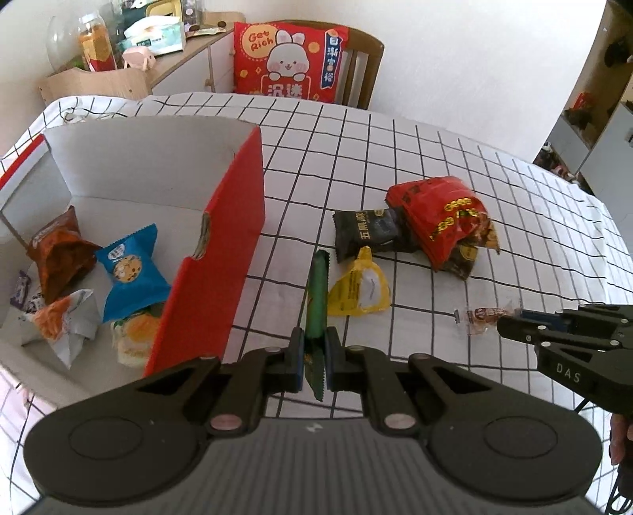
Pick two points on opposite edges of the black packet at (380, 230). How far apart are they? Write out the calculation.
True span ≈ 6.9 cm
Edge pixels: (335, 237), (408, 227)
Apparent span = √((408 - 335)² + (237 - 227)²) = 74 px
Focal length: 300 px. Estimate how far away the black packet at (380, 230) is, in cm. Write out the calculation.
Depth = focal length · true span / apparent span = 300 · 6.9 / 74 = 28.0 cm
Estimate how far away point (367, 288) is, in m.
0.211
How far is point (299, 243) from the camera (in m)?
0.276
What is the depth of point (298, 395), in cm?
20.2
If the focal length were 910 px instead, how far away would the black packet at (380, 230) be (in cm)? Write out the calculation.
Depth = focal length · true span / apparent span = 910 · 6.9 / 74 = 84.9 cm
